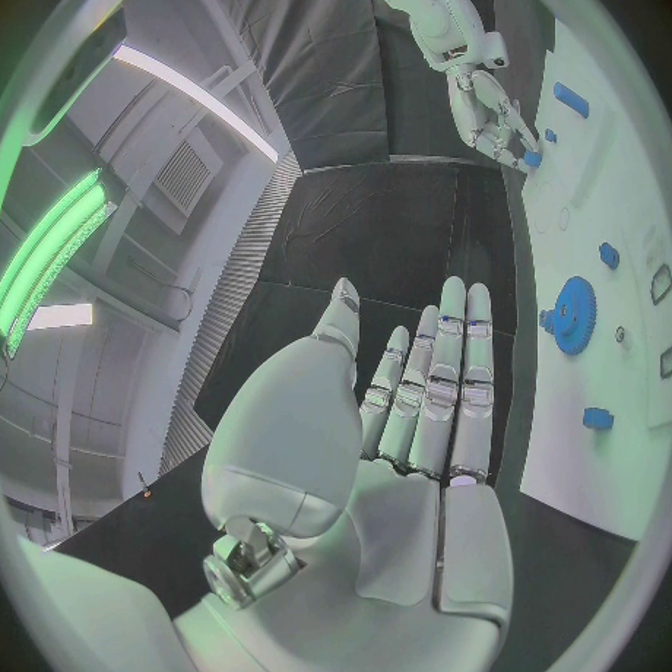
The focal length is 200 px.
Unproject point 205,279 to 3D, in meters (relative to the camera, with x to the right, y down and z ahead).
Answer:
(-1.072, -0.378, 1.404)

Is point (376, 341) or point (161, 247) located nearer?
point (376, 341)

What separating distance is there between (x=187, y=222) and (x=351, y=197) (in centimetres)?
167.0

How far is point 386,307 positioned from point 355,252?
274 mm

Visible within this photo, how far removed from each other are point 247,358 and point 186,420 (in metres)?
0.688

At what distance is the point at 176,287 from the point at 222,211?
0.723m

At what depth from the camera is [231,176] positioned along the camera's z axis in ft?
5.607

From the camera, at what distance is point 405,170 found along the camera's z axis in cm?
92.2

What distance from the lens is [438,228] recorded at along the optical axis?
740mm

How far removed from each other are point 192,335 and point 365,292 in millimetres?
1324

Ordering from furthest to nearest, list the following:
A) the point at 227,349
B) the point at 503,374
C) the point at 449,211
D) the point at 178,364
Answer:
1. the point at 178,364
2. the point at 227,349
3. the point at 449,211
4. the point at 503,374

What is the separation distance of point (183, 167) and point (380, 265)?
1.927m

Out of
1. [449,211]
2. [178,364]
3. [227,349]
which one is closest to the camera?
[449,211]

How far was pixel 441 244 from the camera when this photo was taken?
71.5 cm

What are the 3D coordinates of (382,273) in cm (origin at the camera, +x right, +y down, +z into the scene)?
(18.9, -20.5, 78.9)

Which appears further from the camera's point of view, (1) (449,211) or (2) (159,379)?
(2) (159,379)

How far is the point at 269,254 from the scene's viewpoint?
1.117 m

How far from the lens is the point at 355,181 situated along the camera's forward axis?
1021 mm

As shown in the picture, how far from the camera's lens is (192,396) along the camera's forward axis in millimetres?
1101

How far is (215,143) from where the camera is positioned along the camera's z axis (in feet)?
4.829

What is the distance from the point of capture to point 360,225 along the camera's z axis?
0.909 m

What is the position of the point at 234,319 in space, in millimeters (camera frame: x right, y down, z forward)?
(-621, -86, 1121)

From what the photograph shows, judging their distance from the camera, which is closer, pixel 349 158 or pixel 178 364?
pixel 349 158
